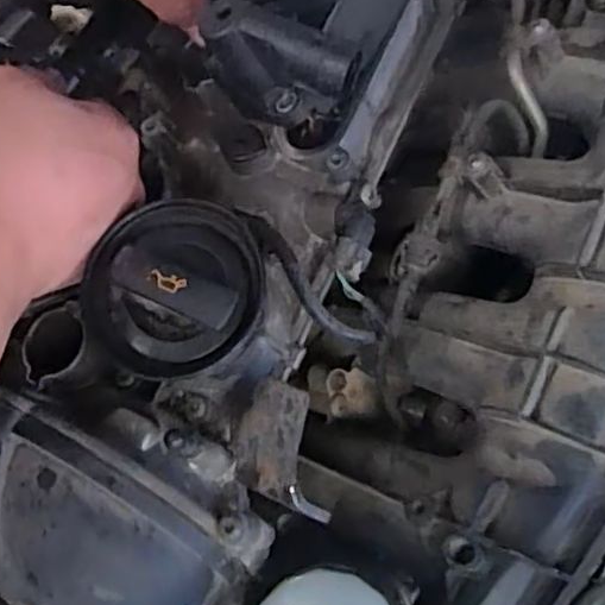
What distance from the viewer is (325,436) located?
1.288 ft

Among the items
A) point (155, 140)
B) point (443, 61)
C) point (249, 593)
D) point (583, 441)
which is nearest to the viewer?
point (583, 441)

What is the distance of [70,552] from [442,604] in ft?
0.546

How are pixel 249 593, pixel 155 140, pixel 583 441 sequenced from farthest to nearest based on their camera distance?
1. pixel 155 140
2. pixel 249 593
3. pixel 583 441

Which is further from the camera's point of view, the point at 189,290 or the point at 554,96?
the point at 554,96

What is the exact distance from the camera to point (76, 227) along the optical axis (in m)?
0.324

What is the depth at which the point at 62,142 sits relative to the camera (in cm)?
31.7

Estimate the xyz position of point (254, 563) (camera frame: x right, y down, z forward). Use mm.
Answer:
(-23, 127, 356)

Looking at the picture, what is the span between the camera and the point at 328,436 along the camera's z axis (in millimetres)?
391

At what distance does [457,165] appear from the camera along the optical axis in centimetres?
39.9

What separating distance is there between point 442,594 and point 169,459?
0.139 meters

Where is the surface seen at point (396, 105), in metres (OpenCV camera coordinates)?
(0.052, -0.108, 0.407)

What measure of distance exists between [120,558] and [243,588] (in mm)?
73

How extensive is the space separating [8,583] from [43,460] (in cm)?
5.5

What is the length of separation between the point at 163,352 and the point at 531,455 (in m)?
0.174

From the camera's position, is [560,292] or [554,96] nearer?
[560,292]

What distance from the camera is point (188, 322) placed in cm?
34.0

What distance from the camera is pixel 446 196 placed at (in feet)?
1.303

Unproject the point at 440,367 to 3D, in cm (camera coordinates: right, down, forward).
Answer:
(7.1, 3.4, 37.8)

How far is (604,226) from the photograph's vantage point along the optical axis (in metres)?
0.356

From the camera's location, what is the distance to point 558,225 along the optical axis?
38.1 cm

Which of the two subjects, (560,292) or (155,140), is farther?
(155,140)

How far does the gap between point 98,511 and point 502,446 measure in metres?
0.186
